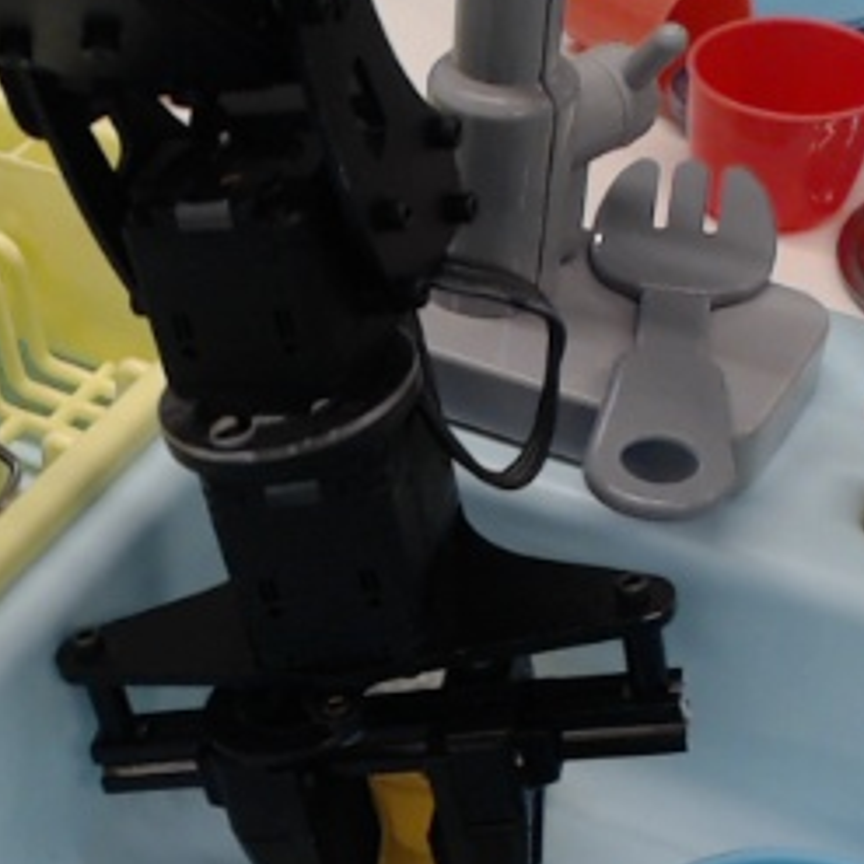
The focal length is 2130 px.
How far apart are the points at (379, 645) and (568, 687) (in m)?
0.036
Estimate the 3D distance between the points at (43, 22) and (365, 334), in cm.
7.5
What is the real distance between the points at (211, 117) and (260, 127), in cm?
1.1
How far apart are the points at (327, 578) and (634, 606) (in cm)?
4.8
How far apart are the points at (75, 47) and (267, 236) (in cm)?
4.1
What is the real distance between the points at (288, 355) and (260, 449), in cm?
1.4
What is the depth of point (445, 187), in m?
0.315
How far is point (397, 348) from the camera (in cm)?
31.8
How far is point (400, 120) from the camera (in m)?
0.296
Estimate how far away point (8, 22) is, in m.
0.250
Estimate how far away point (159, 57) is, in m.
0.264
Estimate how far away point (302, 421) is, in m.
0.307
